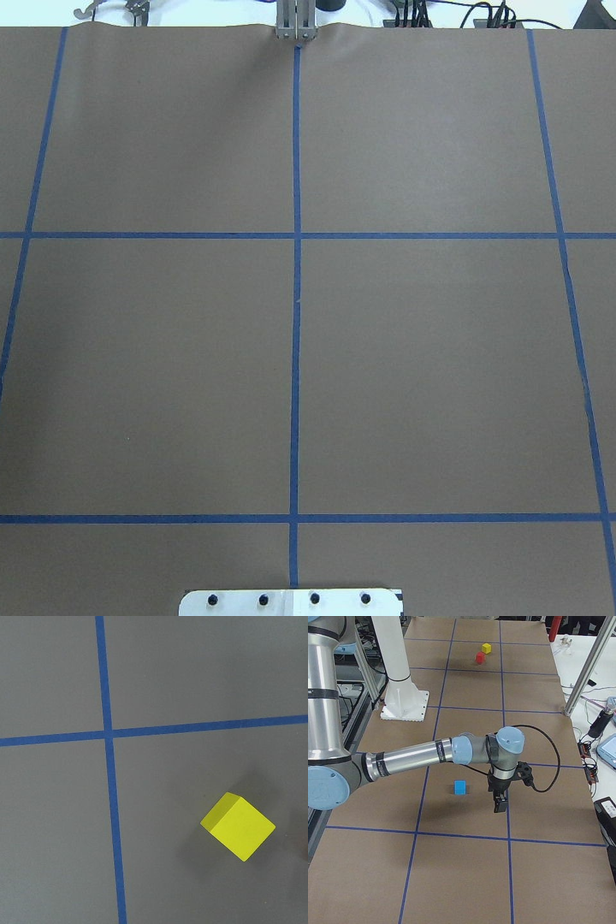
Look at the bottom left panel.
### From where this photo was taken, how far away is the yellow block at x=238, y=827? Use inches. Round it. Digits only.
12

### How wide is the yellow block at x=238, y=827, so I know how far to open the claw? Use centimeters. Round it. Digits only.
7

